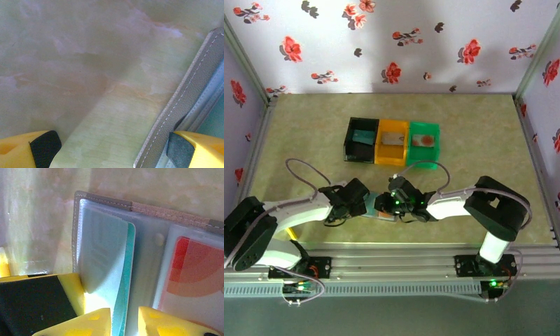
(1) What's the fingertip-to-target distance if the target is the teal card at column 129, row 268? Use inches. Number only.
Solution: 1
(2) whats the distance gripper tips -> the card holder at column 147, row 268
Use inches. Number only.
Solution: 1
